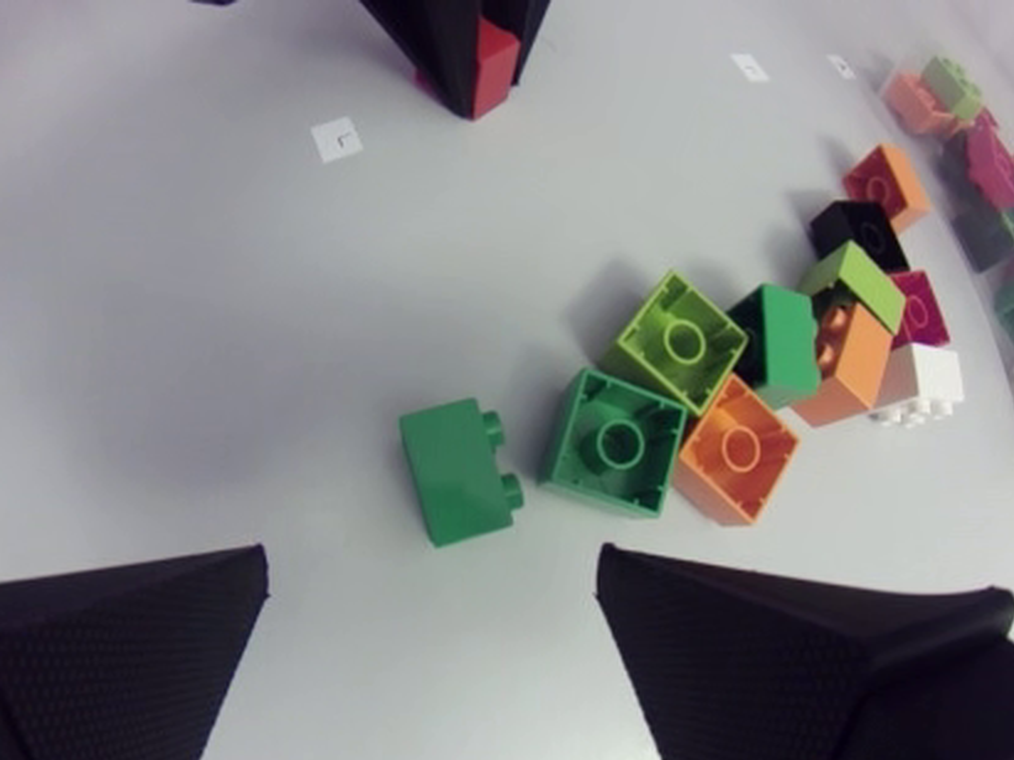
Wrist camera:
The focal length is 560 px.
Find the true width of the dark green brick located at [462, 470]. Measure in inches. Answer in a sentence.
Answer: To fit around the dark green brick located at [462, 470], the fingers should spread 0.8 in.
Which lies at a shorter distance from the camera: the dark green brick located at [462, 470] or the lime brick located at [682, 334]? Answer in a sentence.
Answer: Of the dark green brick located at [462, 470] and the lime brick located at [682, 334], the camera is closer to the dark green brick.
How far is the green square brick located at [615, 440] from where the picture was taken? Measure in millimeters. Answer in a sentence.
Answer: Looking through the camera, the green square brick located at [615, 440] is about 148 mm away.
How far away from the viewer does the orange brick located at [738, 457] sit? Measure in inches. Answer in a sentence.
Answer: The distance from the camera to the orange brick located at [738, 457] is 5.7 in.
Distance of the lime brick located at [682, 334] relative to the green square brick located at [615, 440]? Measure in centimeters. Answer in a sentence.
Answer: distance from the green square brick located at [615, 440] to the lime brick located at [682, 334] is roughly 3.8 cm
